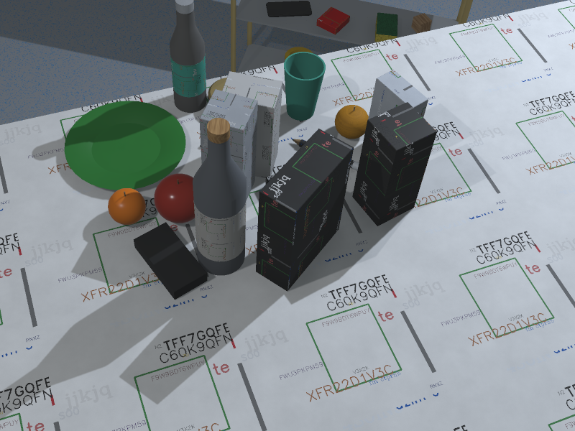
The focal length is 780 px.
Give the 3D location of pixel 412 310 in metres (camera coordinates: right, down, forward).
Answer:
(0.193, 0.148, 1.212)

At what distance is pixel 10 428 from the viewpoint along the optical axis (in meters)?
1.066

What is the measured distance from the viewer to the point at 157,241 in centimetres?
123.4

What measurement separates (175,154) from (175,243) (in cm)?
19.8

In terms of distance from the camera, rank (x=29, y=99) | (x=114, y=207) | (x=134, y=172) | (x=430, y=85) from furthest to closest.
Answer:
(x=29, y=99) > (x=430, y=85) > (x=134, y=172) > (x=114, y=207)

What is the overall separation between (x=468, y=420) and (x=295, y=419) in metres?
0.246

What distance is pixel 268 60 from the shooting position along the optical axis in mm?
2851

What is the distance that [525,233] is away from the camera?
4.316 feet

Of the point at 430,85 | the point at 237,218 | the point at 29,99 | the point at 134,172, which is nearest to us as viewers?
the point at 237,218

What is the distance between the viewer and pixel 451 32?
1.616 meters

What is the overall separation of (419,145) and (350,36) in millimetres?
1422

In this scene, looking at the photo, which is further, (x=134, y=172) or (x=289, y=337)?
(x=134, y=172)

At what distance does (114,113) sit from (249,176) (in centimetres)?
30.1

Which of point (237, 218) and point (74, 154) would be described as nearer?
point (237, 218)

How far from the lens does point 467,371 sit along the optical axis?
115.5cm

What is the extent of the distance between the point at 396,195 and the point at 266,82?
0.276 metres

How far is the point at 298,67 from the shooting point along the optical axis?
4.631 ft

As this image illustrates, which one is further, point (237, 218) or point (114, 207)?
point (114, 207)

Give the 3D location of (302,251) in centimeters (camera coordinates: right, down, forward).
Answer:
(2.2, 5.5, 117.8)

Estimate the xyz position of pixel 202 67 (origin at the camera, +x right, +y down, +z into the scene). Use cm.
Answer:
(-14.9, -25.9, 137.0)

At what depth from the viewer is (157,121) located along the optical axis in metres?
1.406

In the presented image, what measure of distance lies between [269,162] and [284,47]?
1680 millimetres

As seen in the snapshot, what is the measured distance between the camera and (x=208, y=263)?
3.971 ft
